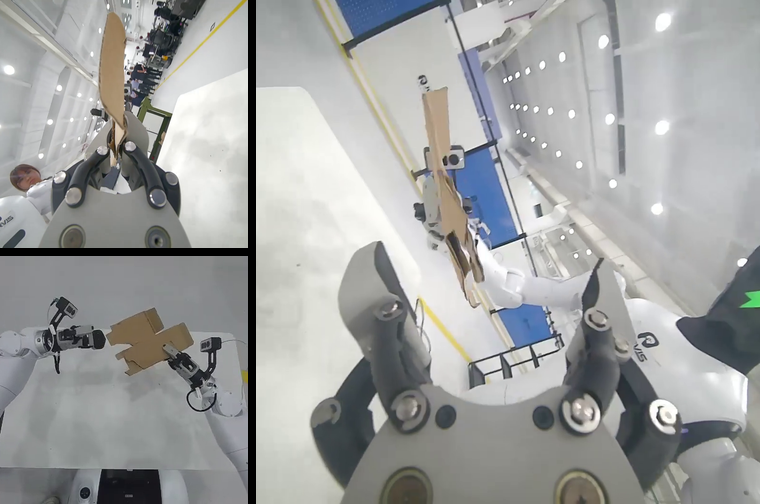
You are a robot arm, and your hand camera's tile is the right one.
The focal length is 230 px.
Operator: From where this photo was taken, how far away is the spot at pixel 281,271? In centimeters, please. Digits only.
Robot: 30.1
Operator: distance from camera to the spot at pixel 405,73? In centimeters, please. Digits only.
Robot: 233.8
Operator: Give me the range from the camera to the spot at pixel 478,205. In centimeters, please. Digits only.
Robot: 321.2
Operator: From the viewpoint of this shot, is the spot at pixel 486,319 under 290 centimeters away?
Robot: no
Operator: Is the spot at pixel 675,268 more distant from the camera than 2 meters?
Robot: yes
